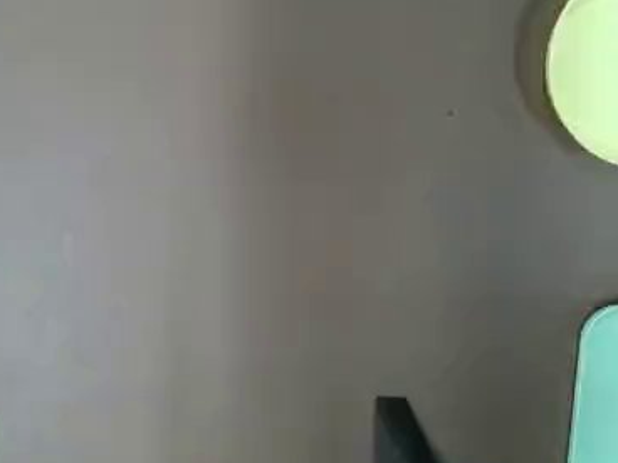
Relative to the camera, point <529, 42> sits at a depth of 59 centimeters.
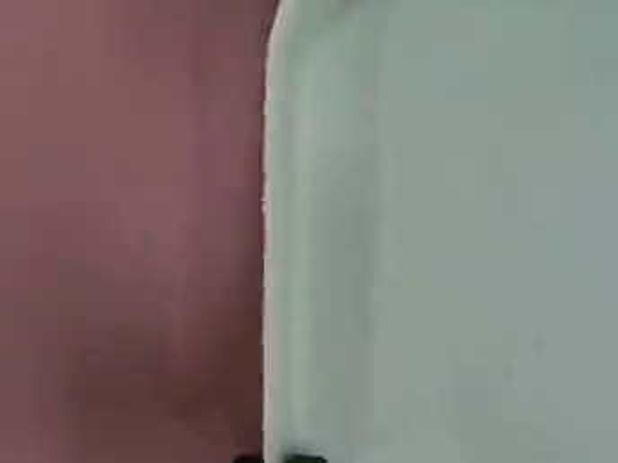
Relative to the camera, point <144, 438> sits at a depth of 16 centimeters.
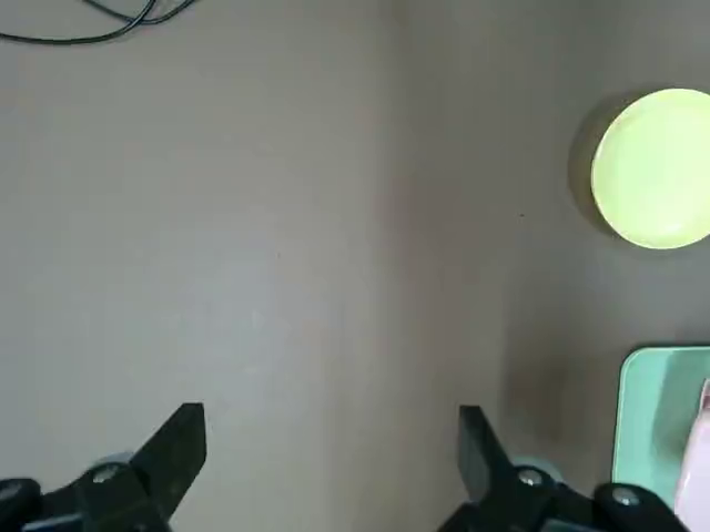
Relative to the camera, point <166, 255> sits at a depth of 53 centimeters.
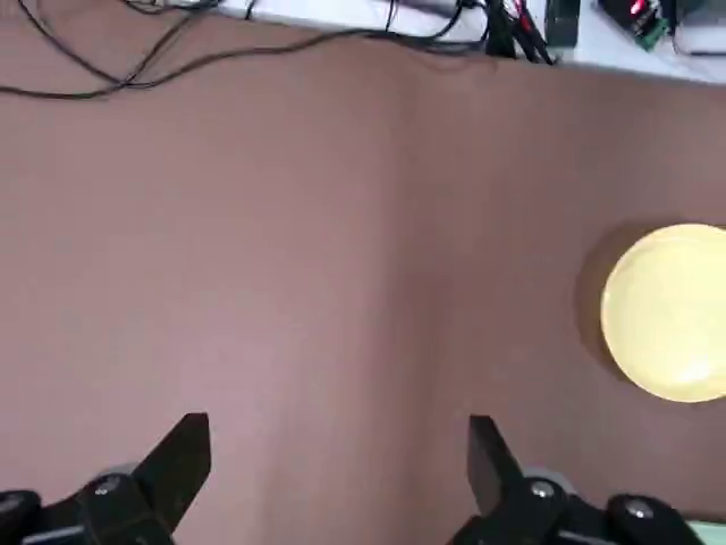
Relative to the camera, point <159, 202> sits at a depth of 47 centimeters.
